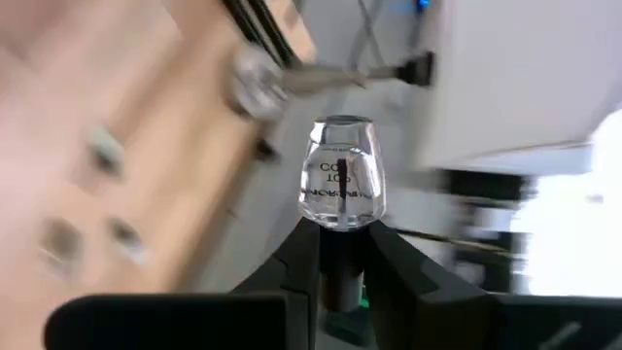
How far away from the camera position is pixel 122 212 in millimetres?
428

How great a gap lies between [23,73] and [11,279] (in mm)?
220

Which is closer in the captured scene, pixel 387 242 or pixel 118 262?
pixel 387 242

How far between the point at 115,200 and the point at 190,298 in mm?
455

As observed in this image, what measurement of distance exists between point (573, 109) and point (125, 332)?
1.488ft

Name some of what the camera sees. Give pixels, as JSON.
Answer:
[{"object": "clear nail polish bottle", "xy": [341, 177]}]

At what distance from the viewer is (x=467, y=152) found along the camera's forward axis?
38.8 centimetres

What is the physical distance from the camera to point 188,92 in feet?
1.644

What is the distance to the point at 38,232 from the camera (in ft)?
1.145

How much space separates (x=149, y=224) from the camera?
1.519 ft

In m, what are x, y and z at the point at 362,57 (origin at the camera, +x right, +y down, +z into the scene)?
(0.563, -1.263, 3.340)

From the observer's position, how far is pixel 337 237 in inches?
3.62

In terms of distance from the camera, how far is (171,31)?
46.5cm

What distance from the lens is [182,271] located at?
52.2 centimetres

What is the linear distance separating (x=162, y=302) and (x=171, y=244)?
0.517 meters

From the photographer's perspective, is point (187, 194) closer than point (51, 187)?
No

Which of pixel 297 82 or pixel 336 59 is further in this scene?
pixel 336 59

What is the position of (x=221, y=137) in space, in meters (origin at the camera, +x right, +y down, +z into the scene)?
(-0.162, -0.070, 0.570)
